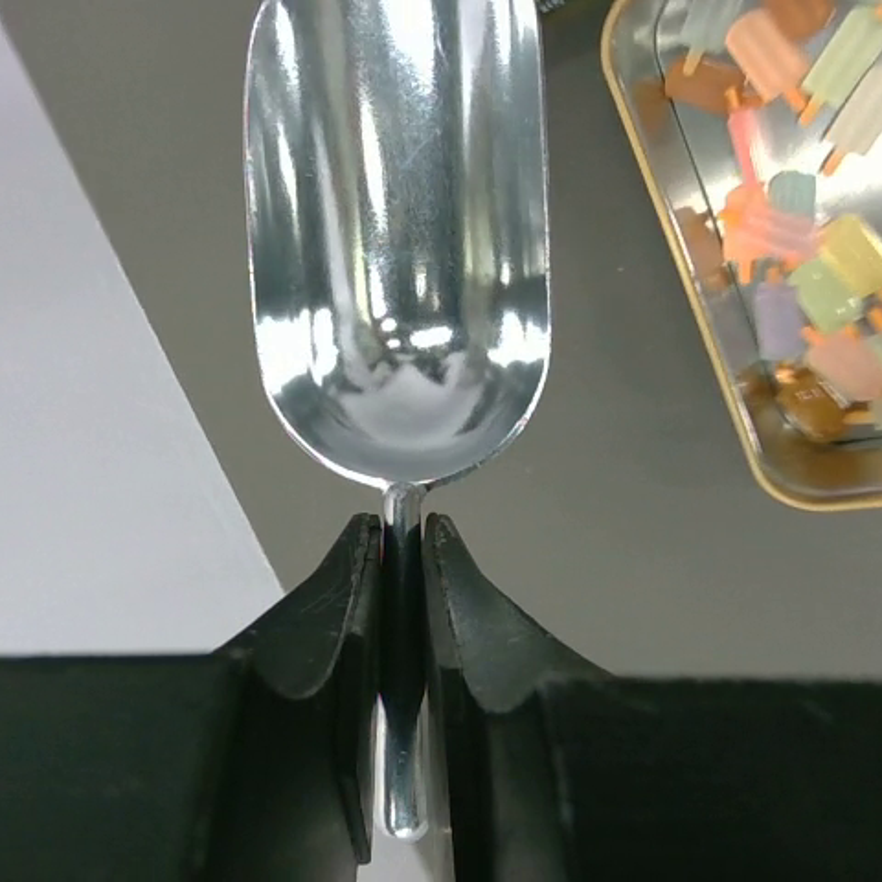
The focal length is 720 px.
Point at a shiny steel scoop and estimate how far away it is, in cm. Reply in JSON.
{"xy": [395, 111], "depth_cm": 11.7}
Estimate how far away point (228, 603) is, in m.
0.548
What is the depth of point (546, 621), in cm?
42.7
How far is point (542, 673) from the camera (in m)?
0.072
